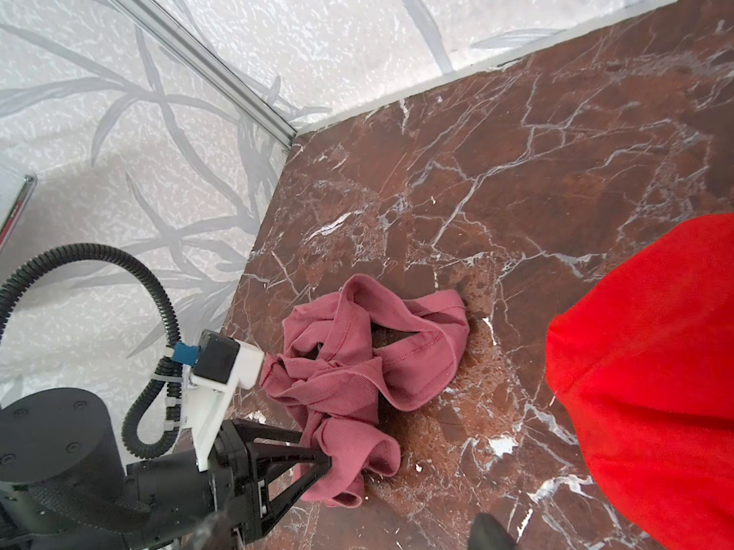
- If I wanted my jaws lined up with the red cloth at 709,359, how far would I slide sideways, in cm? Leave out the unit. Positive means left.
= -16.6
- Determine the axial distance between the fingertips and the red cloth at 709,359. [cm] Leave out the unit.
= 7.5
